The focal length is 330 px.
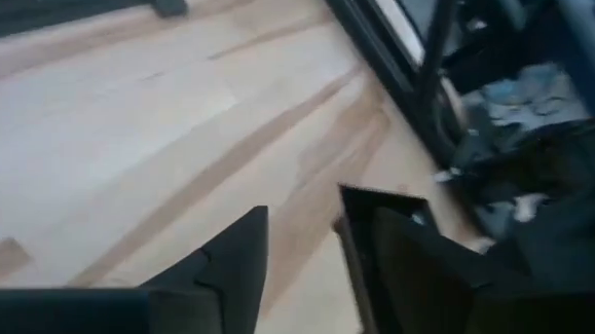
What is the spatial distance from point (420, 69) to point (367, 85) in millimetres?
63

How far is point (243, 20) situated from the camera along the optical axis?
310 millimetres

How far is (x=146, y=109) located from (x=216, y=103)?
5.4 centimetres

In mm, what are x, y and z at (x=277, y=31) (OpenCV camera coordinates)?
(-20, -136, 334)

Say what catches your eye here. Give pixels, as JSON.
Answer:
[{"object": "plate", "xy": [361, 226]}]

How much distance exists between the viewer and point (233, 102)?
0.27 metres

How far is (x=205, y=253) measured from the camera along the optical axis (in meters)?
0.07

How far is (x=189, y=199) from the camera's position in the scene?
0.22 m

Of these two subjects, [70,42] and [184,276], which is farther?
[70,42]

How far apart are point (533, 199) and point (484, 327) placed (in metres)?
0.47

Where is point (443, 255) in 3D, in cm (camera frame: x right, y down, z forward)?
(3.1, 1.9, 7.2)

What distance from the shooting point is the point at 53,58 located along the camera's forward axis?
200 millimetres

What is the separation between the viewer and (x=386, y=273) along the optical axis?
9.6 centimetres

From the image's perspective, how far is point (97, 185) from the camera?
192 millimetres

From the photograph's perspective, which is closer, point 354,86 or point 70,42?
point 70,42

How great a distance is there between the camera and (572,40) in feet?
2.37

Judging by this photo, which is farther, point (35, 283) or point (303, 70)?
point (303, 70)

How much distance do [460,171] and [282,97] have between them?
25.4cm
